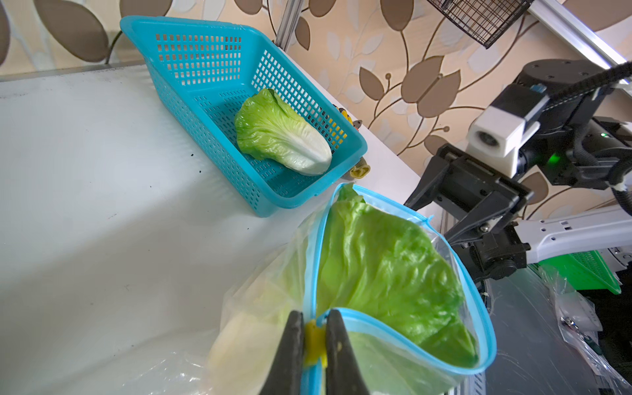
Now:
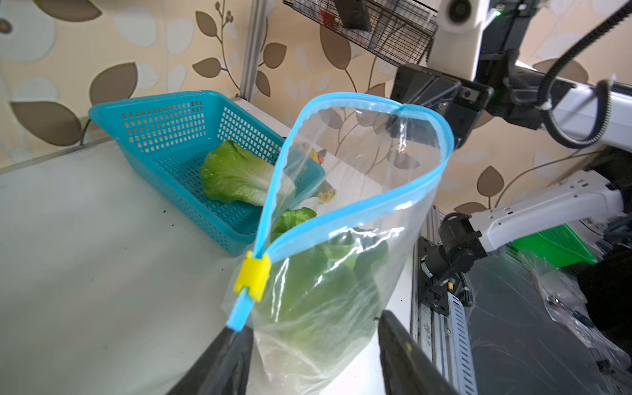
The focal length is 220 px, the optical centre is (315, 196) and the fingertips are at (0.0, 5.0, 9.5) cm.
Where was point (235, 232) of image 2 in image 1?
[271, 193]
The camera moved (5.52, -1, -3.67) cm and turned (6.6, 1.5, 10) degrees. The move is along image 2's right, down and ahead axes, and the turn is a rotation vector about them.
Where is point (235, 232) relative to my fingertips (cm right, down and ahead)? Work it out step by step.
Same point in image 1: (271, 193)
Lens distortion: small
Corrected for the turn = (271, 193) rotated by (-6.6, -1.5, -10) degrees = (267, 227)
Parallax in x = 267 - 235 = 32 px
Pixels from centre = 267 - 315 = -48 px
Depth = (focal length · move right - pixels from centre · move ahead) / parallax = (220 · 5.52 - (-48) · (-3.67)) / 32 = (1214.4 - 176.16) / 32 = 1038.24 / 32 = 32.4 cm
Right of the camera ≈ -11.8 cm
Down from the camera ≈ 5.0 cm
Offset = (right, down, depth) - fingertips = (-11.8, 5.0, 32.4) - (0.0, 5.0, 9.5) = (-11.8, 0.0, 22.9) cm
Is that point where the fingertips would close? no
